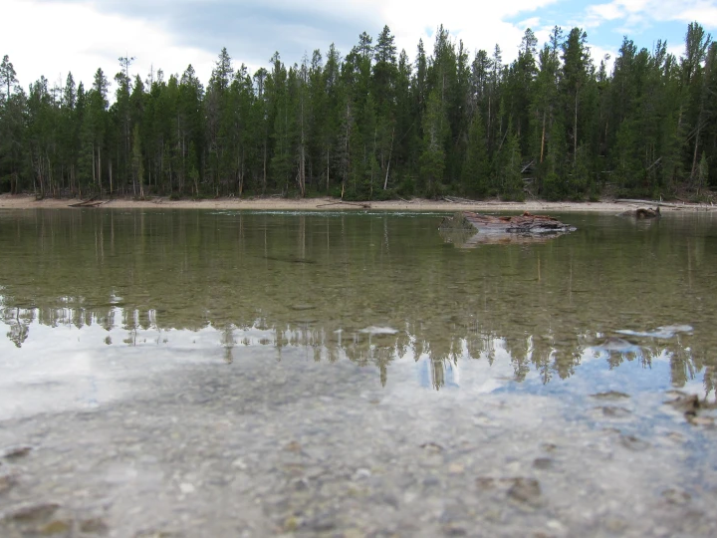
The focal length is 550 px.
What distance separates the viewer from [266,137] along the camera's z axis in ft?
236

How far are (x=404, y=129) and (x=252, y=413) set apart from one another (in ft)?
253

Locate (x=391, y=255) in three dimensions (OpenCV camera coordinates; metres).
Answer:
(0.85, -0.34, 14.07)

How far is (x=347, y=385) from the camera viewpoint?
448 cm

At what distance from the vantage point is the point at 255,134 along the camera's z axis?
7155 centimetres

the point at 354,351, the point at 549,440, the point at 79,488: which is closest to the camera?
the point at 79,488

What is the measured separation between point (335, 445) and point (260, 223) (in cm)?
2722

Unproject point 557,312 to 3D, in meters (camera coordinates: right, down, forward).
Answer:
(2.59, 0.56, 7.17)

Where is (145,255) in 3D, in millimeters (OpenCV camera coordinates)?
(-5272, -334, 13802)

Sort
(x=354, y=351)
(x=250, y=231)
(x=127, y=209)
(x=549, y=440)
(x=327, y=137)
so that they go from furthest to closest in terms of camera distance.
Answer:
(x=327, y=137) > (x=127, y=209) > (x=250, y=231) > (x=354, y=351) > (x=549, y=440)

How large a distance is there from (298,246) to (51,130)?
73.1 m

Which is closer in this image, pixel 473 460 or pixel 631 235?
pixel 473 460

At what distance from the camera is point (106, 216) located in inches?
1574

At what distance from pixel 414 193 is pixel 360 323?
2382 inches

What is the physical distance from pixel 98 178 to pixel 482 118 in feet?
177

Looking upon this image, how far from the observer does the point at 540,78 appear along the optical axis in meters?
64.7

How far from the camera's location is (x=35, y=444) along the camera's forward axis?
3416 millimetres

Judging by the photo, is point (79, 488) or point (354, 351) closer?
point (79, 488)

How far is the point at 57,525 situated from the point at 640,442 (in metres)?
3.27

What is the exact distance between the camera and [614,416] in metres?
3.80

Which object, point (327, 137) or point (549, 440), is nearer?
point (549, 440)

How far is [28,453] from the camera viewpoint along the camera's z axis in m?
3.30

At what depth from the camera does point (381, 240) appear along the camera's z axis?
61.5 feet
